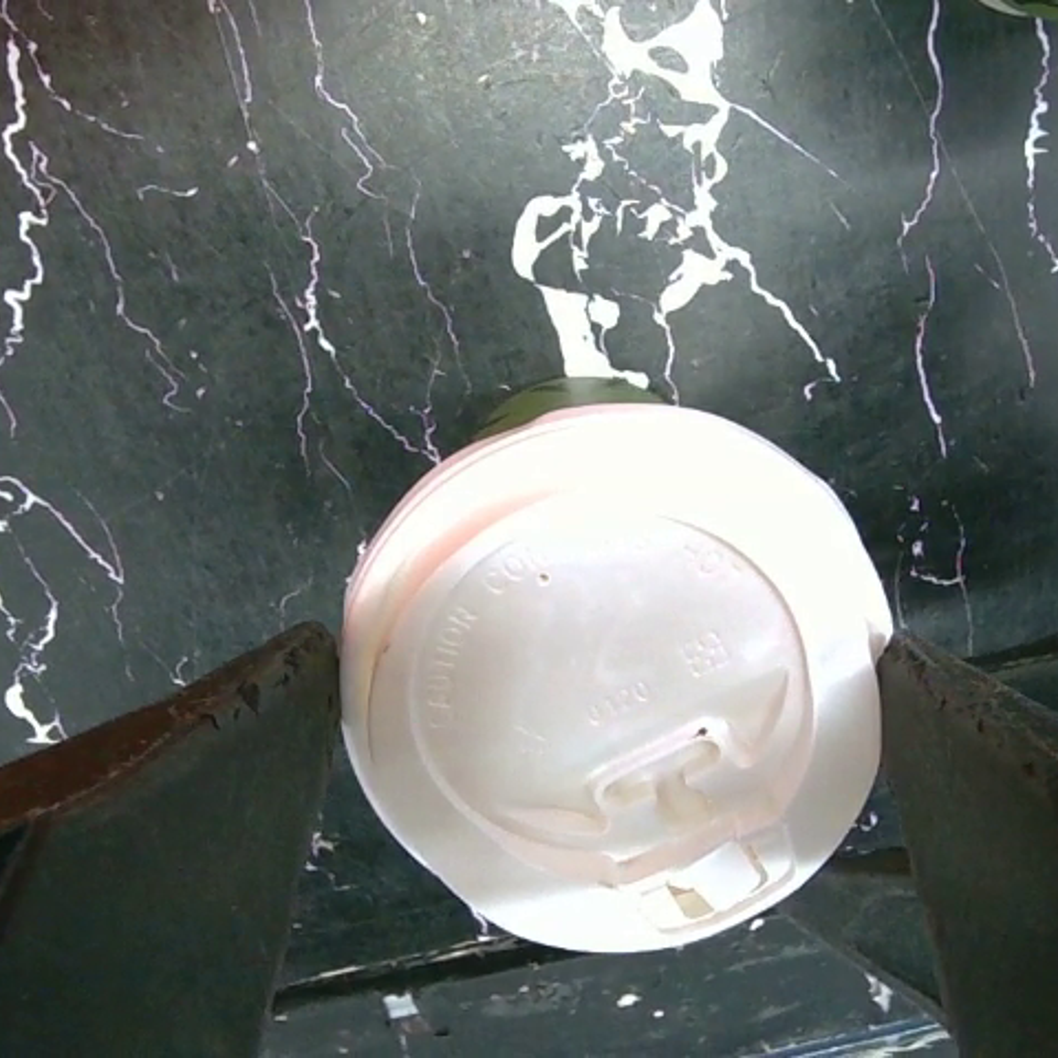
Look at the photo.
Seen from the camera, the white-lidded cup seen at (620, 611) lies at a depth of 14 cm.
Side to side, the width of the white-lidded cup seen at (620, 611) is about 8 cm.
